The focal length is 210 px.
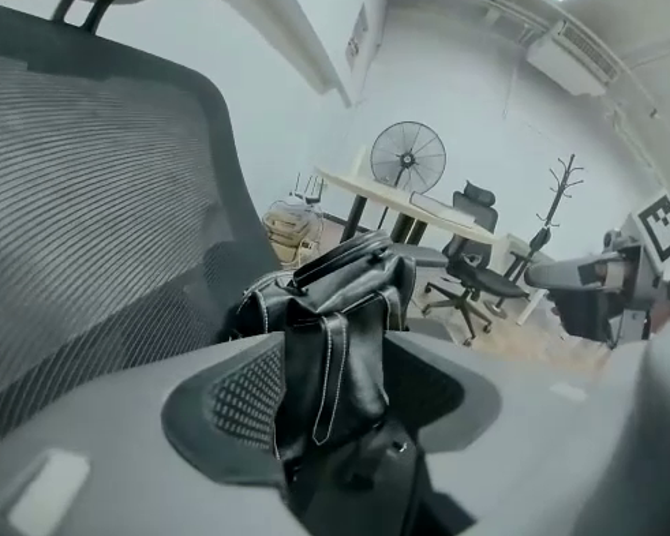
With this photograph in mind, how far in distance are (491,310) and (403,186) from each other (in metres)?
1.587

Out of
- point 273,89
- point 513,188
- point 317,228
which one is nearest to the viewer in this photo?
point 273,89

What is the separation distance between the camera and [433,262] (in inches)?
19.04

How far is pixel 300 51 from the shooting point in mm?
856

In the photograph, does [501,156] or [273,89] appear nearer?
[273,89]

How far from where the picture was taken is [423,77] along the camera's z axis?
1.614m

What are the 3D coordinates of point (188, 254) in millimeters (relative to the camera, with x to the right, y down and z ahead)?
(-190, -13, 235)

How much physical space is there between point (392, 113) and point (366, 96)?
36.4 cm

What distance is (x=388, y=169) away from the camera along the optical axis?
1.938 m

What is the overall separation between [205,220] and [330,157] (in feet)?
7.334

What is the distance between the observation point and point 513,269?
1.345m

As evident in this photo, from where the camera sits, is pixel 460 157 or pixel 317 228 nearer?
pixel 317 228

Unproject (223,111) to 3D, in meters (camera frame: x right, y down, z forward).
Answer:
(-0.213, -0.289, 0.289)

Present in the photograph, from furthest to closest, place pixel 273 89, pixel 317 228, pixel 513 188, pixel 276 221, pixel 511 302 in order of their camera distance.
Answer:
pixel 511 302 > pixel 513 188 > pixel 317 228 > pixel 276 221 > pixel 273 89

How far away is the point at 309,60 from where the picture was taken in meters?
0.985

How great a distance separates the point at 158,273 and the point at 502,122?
3067 mm

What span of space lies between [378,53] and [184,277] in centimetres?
286.2

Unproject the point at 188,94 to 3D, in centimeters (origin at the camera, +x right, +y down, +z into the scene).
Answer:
(-24.1, -27.4, 21.9)

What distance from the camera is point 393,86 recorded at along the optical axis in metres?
1.732

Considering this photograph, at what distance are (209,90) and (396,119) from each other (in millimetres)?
2311

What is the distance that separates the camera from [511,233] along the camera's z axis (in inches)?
85.05

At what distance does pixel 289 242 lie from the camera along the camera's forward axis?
1468 mm

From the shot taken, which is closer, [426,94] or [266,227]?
[266,227]
